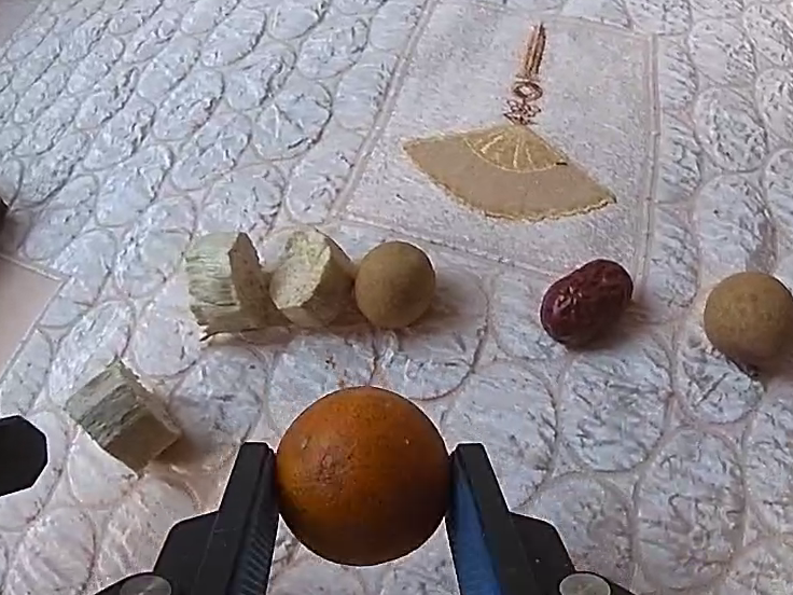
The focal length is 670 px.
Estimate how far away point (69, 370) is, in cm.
21.7
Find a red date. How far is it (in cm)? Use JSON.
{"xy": [586, 302], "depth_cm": 17.4}
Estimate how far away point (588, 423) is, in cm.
17.0
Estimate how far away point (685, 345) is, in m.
0.175
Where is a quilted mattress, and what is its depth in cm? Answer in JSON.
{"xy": [233, 44], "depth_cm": 29.6}
